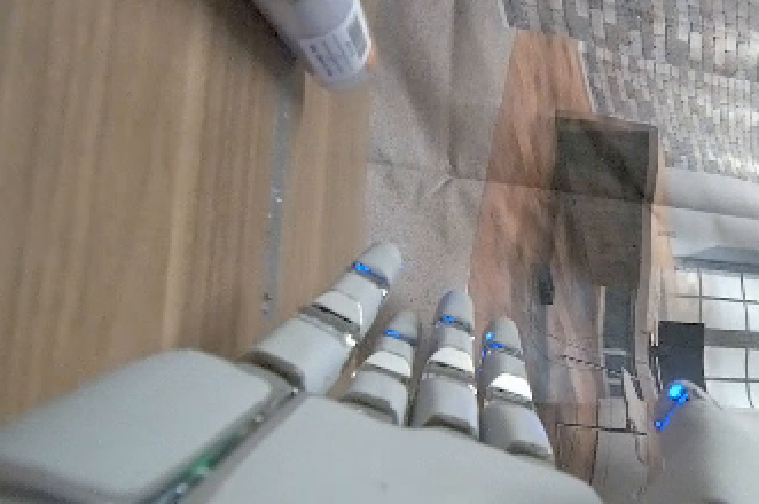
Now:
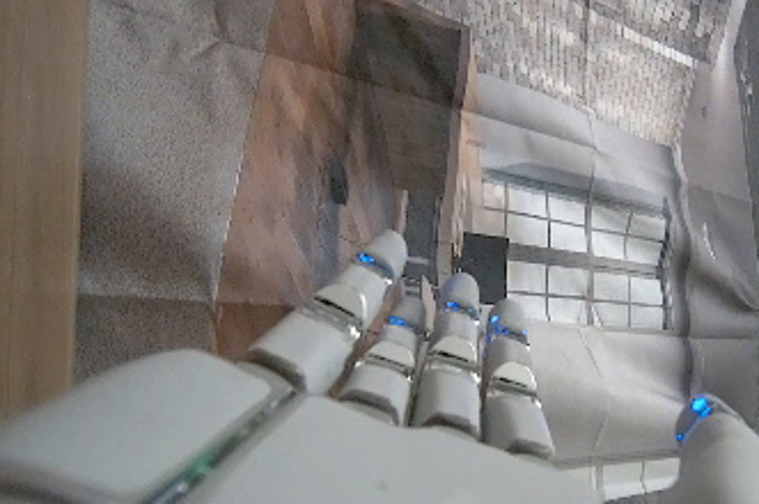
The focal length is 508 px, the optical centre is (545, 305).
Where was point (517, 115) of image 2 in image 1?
[707, 202]
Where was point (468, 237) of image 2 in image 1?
[664, 325]
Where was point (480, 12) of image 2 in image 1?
[665, 111]
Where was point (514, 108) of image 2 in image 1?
[704, 195]
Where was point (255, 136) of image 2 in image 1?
[479, 252]
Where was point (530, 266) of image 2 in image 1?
[729, 351]
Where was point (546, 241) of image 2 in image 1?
[744, 324]
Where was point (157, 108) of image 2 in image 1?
[409, 240]
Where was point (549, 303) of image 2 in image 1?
[750, 389]
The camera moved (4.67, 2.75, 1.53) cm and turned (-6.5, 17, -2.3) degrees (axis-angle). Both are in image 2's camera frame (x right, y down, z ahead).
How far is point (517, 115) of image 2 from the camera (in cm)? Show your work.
Same point in image 1: (707, 202)
Lens distortion: small, but non-square pixels can throw off triangulation
Depth by eye ≈ 58.5 cm
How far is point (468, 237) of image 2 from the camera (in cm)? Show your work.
Same point in image 1: (664, 325)
Lens distortion: small
Corrected for the turn = (664, 325) rotated by (6.5, -17, 2.3) degrees = (511, 269)
Disparity in x = 511 − 468 = 43 px
Pixels from centre = 511 − 545 = -34 px
Depth = (focal length × move right − pixels from centre × move ahead) / disparity = (508 × 4.67 − (-34) × 1.53) / 43 = (2372.36 − (-52.02)) / 43 = 2424.38 / 43 = 56.4 cm
